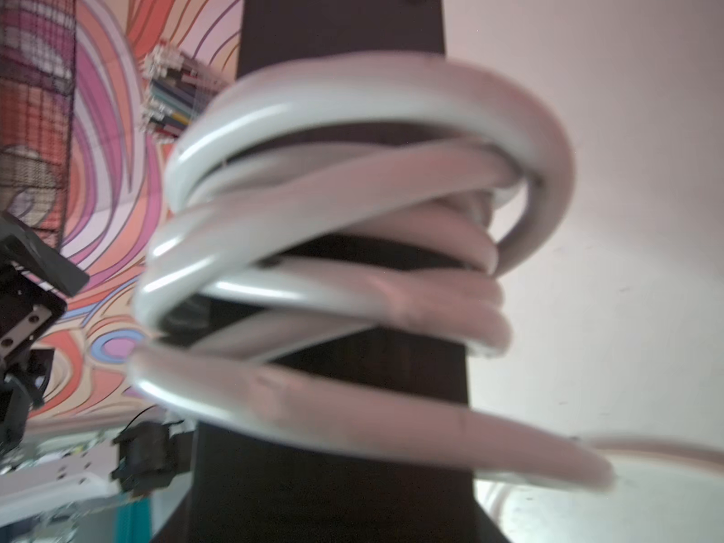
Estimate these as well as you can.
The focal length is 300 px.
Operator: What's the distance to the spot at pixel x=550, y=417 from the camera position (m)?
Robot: 0.185 m
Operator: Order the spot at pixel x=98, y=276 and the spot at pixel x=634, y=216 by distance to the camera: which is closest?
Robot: The spot at pixel x=634, y=216
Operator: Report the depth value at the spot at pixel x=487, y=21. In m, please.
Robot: 0.236 m
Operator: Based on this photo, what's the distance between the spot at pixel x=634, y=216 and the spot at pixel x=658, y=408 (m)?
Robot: 0.085 m
